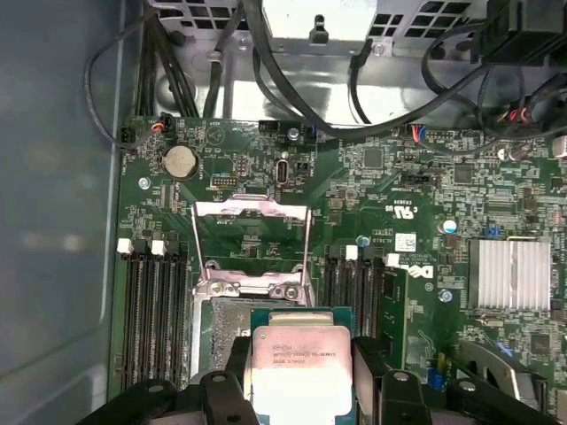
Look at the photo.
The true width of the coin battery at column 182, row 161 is 2.3 centimeters.
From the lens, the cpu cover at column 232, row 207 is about 22.2 centimeters away.
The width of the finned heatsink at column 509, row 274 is 4.7 centimeters.
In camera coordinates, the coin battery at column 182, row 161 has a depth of 22.0 centimeters.
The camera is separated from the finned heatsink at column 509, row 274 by 21.1 centimeters.
